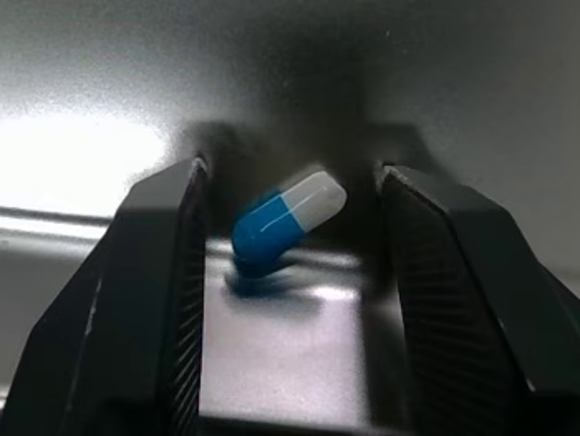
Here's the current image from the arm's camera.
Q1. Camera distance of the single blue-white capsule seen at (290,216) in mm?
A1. 105

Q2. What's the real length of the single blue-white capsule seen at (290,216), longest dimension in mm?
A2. 20

